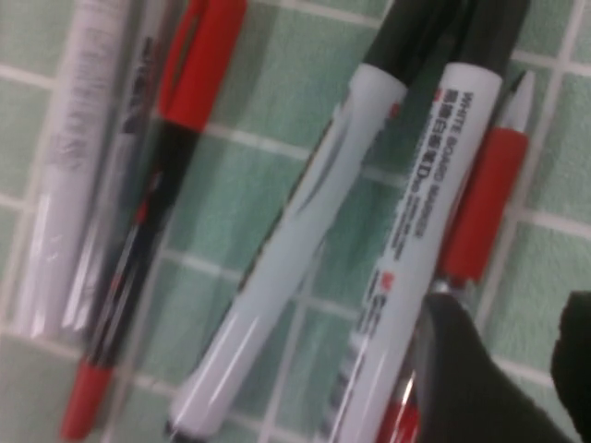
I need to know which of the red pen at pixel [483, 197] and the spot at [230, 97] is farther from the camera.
spot at [230, 97]
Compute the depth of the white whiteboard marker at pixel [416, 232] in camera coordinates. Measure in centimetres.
14.8
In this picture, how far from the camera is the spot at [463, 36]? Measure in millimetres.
148
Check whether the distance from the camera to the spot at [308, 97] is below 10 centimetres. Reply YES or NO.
NO
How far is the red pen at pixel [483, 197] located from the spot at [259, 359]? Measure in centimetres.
8.3
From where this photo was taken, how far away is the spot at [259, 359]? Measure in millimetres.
177
